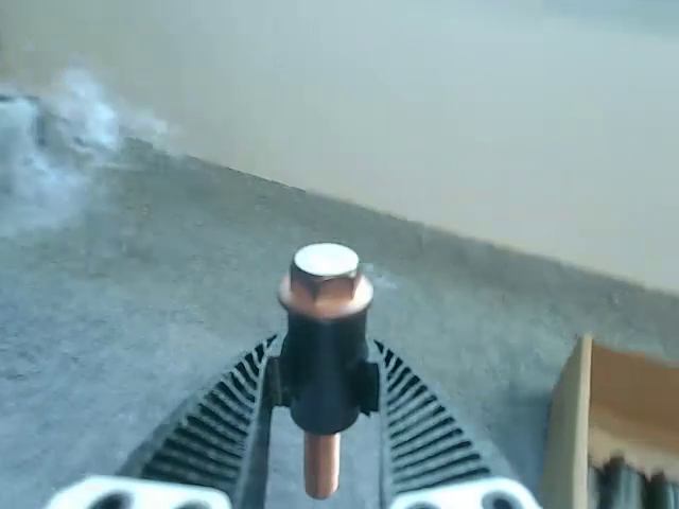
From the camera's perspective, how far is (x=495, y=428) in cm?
27.0

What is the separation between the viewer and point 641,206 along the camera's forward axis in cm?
39.4

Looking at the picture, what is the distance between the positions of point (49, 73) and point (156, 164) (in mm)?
218

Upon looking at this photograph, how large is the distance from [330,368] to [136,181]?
44.1cm

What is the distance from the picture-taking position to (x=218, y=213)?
0.45 meters

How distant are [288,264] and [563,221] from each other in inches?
9.64

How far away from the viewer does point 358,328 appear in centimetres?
10.4

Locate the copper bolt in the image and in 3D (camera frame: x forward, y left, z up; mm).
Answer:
(326, 282), at (97, 5, -6)

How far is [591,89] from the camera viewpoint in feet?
1.22

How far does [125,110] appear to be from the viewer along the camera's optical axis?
22.37 inches

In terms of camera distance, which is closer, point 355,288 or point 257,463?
point 257,463

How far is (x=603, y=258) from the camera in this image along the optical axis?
1.397 feet

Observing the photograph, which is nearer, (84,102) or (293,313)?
(293,313)

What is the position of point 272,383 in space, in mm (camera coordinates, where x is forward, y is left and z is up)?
(106, 18, -28)

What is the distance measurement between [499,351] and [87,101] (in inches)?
21.92

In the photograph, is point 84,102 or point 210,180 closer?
point 210,180

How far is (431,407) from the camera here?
9.0cm

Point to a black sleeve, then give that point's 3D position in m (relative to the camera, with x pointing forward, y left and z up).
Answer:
(321,373), at (0.107, 0.007, -0.027)

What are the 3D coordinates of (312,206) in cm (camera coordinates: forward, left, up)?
(48.5, 4.0, 5.0)
